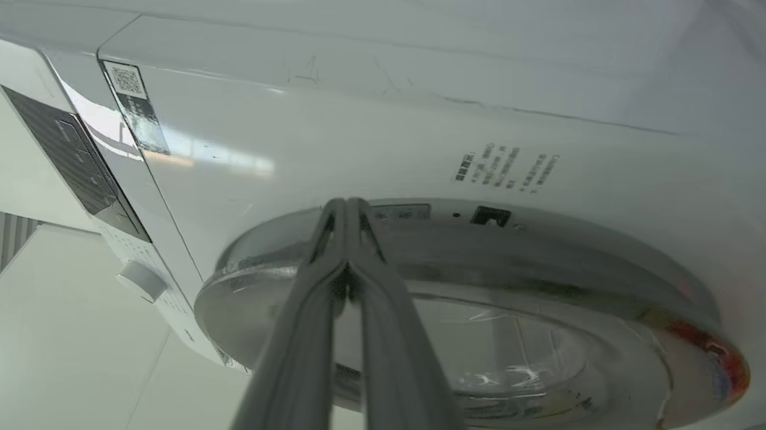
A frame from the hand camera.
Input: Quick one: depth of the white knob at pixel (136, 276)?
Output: I'd say 40.4 centimetres.
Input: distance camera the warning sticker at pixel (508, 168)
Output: About 19.1 centimetres.
